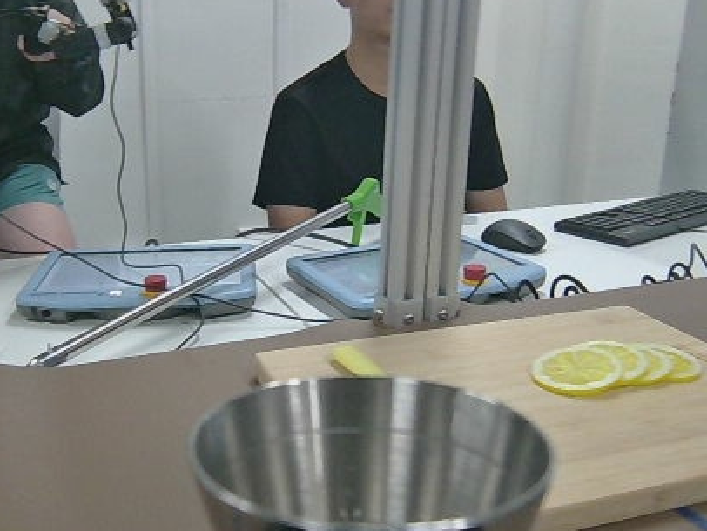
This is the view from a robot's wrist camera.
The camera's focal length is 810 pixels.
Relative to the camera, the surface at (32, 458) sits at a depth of 46.7 centimeters.
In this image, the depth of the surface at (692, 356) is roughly 60.5 centimeters.
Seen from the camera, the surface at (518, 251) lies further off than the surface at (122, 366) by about 70.8 centimeters.
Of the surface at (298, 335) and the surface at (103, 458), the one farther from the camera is the surface at (298, 335).
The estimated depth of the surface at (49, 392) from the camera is 55.0 centimeters.
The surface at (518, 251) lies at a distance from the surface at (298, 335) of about 72.1 centimeters.
